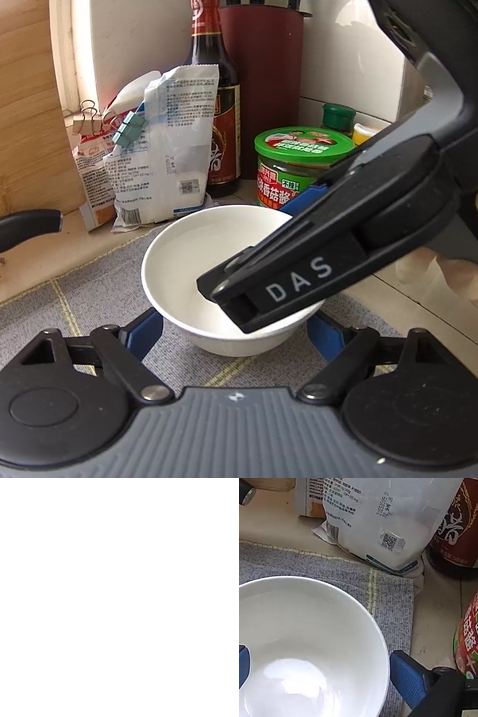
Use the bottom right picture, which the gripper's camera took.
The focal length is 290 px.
The depth of the surface at <414, 539> is eight inches.
Along the camera's viewing axis, the surface at <346, 614> is six inches out.
From where the picture was taken, the surface at <315, 595> is about six inches away.
The surface at <328, 685> lies at roughly six inches from the camera.
The camera sees the surface at <423, 479> at a depth of seven inches.
The 3D distance between the tabletop at <266, 526> and the surface at <346, 614> comes to seven inches.
Between the surface at <330, 552> and the surface at <442, 688>, the one that comes first in depth is the surface at <442, 688>.
